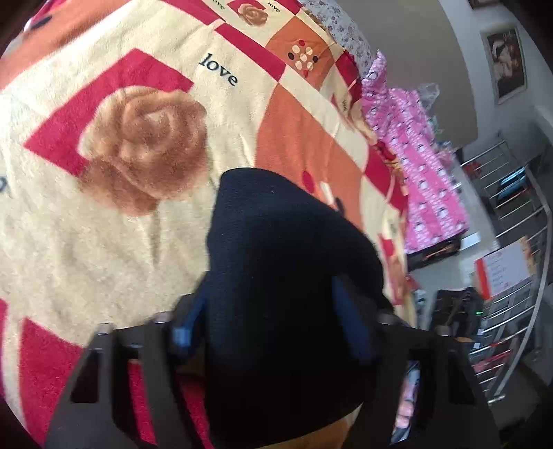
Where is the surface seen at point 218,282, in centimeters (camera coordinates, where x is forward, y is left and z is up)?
(9.7, 2.6, -2.7)

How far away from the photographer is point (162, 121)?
13.6 cm

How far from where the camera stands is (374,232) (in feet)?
1.296

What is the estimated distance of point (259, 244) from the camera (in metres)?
0.109

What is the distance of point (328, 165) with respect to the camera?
31.5 centimetres

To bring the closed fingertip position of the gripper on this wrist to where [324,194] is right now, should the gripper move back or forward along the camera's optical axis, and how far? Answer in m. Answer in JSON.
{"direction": "forward", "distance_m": 0.151}

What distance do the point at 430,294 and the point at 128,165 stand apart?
80.86 inches

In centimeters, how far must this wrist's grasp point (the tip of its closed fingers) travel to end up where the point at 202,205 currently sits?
6.9

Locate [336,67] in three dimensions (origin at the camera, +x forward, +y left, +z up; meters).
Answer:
(0.657, -0.254, 0.639)

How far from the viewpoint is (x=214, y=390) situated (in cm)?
6.9

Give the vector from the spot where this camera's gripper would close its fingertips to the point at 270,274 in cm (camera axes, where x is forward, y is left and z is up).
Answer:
(-2.7, 0.2, 1.0)

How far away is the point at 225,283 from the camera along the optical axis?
96 mm

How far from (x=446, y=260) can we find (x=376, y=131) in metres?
1.319

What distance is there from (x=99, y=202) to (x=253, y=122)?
0.184m

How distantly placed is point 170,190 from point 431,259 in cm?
174.6

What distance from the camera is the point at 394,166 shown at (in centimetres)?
100.1

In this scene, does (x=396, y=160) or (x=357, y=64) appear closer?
(x=357, y=64)

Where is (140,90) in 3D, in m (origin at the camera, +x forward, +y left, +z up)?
(0.127, 0.113, 0.115)

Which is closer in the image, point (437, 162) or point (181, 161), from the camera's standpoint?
point (181, 161)

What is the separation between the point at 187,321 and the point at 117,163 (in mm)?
102

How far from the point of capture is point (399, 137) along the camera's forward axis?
104.7 centimetres

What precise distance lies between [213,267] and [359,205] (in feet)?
1.102

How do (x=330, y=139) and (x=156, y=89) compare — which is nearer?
(x=156, y=89)

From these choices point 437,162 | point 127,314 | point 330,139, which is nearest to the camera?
point 127,314

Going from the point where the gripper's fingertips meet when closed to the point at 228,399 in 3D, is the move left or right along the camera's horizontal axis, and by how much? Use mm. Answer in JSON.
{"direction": "left", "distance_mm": 19}

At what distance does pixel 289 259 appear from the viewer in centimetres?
11.1

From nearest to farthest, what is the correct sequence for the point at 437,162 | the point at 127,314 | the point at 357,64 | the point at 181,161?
the point at 127,314, the point at 181,161, the point at 357,64, the point at 437,162
